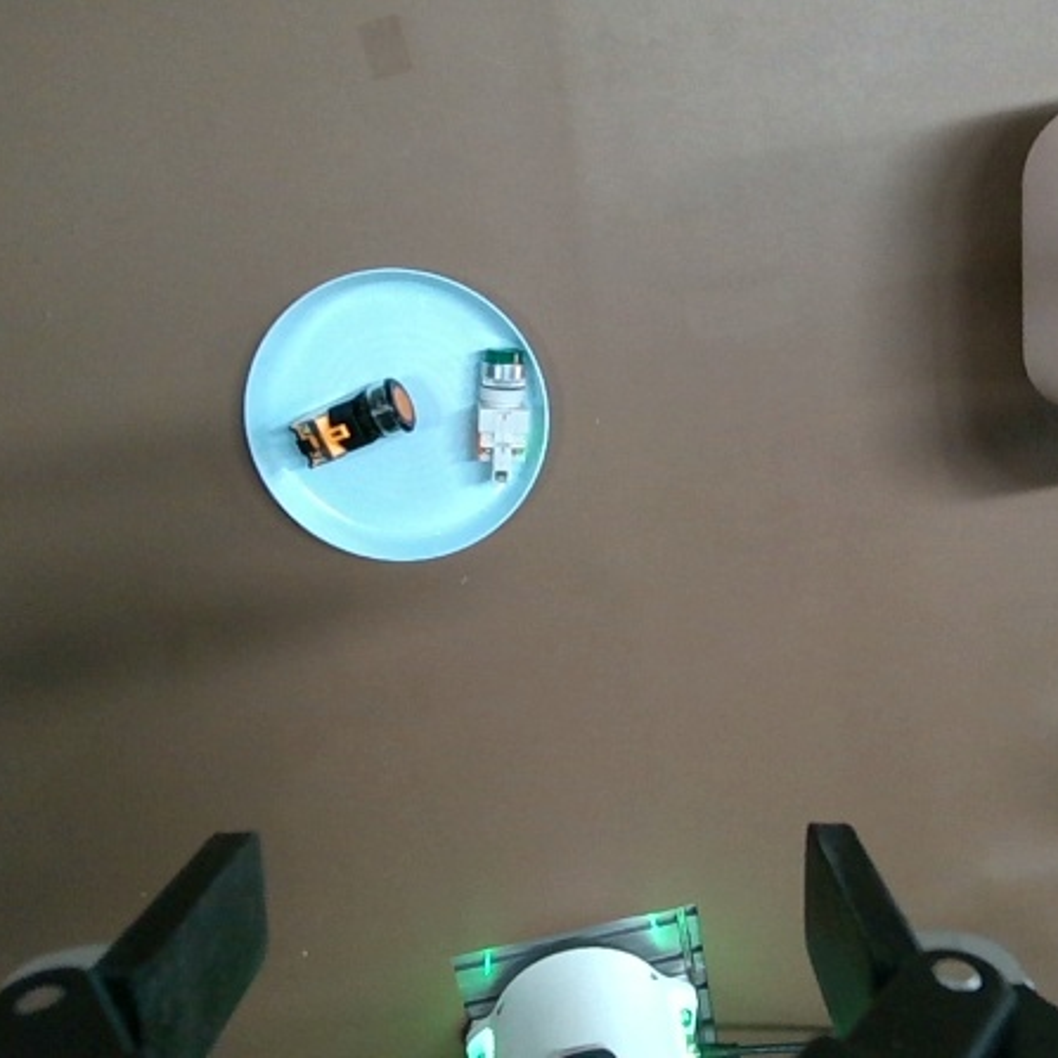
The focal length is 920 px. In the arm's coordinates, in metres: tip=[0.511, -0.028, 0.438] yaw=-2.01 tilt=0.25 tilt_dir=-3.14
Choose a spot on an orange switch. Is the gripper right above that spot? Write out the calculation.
Orange switch: at (351, 424)
Spot straight below the gripper: (504, 392)
Gap right in the picture ≈ -0.092 m
Gap up in the picture ≈ -0.014 m
Picture right, in the arm's axes = (cos(yaw), sin(yaw)) = (cos(-2.01), sin(-2.01)) = (-0.425, -0.905)
Picture up, in the arm's axes = (-sin(yaw), cos(yaw)) = (0.905, -0.425)
Move = gap right × picture right + gap up × picture up = -0.092 × (-0.425, -0.905) + (-0.014) × (0.905, -0.425) = (0.026, 0.089) m
Goal = tip + move = (0.511, -0.028) + (0.026, 0.089) = (0.537, 0.061) m
Length of the move = √(0.026² + 0.089²) = 0.093 m
Lined up (within 0.02 m)? 0.093 ≥ 0.02, so no
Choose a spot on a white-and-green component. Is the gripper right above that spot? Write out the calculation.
White-and-green component: at (502, 413)
Spot straight below the gripper: (504, 392)
Gap right in the picture ≈ -0.002 m
Gap up in the picture ≈ -0.012 m
Picture right, in the arm's axes = (cos(yaw), sin(yaw)) = (cos(-2.01), sin(-2.01)) = (-0.425, -0.905)
Picture up, in the arm's axes = (-sin(yaw), cos(yaw)) = (0.905, -0.425)
Move = gap right × picture right + gap up × picture up = -0.002 × (-0.425, -0.905) + (-0.012) × (0.905, -0.425) = (-0.010, 0.007) m
Goal = tip + move = (0.511, -0.028) + (-0.010, 0.007) = (0.501, -0.021) m
Length of the move = √((-0.010)² + 0.007²) = 0.012 m
Lined up (within 0.02 m)? 0.012 < 0.02, so yes
